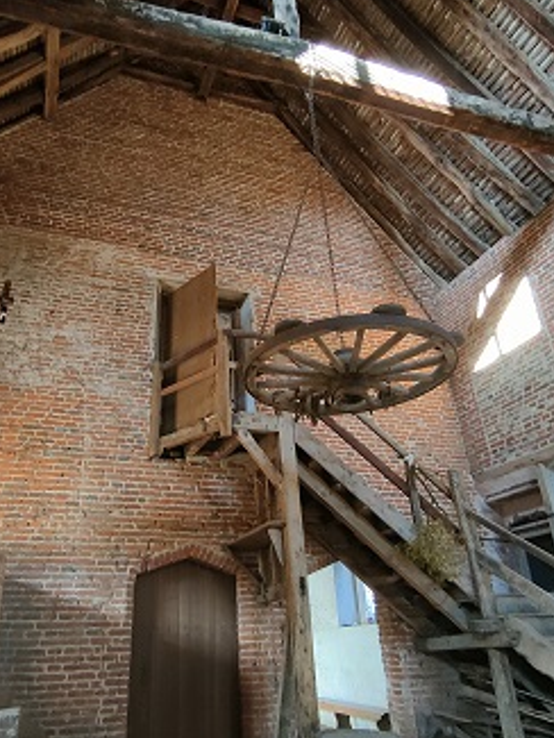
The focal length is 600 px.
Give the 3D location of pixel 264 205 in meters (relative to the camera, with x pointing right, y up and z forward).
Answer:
(-0.22, 2.42, 9.03)

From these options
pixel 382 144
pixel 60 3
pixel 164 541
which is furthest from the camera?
pixel 382 144

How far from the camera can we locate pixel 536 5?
6.66 m

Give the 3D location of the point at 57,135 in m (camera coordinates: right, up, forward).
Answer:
(-2.98, 3.14, 8.02)

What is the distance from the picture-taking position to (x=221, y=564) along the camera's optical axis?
641 cm

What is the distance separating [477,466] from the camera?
8.16 m

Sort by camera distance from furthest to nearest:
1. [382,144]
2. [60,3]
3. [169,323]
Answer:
[382,144]
[169,323]
[60,3]

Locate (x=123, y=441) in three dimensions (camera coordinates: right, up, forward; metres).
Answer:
(-1.73, -0.82, 6.56)

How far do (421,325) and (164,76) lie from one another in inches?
294

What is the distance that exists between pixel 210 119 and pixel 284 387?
625cm

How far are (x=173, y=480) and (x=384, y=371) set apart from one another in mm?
3289

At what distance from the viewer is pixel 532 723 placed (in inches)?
218

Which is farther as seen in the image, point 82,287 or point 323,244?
point 323,244

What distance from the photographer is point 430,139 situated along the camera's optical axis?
27.7 ft

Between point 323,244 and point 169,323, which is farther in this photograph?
point 323,244

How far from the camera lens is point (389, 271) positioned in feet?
31.3

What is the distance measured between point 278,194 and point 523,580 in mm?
6262

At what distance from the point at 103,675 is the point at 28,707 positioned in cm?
70

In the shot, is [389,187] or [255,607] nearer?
[255,607]

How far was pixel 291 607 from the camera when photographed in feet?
16.7

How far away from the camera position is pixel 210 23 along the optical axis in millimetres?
5602

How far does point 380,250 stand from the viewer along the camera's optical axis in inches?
380

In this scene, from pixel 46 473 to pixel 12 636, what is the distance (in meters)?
1.58
